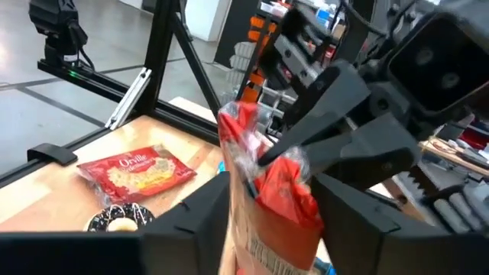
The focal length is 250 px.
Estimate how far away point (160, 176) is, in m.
0.399
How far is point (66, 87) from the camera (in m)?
2.216
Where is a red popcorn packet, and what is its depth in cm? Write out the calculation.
Position in the image: (130, 176)
Edges: (94, 186), (182, 163)
Apparent size = √((182 − 94)² + (186 − 163)²) = 91 px
True size ≈ 14.4 cm
Distance from the camera = focal length × true size / apparent size = 250 × 14.4 / 91 = 39.6 cm
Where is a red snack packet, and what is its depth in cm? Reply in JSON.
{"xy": [277, 222], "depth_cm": 9.6}
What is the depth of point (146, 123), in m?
0.546
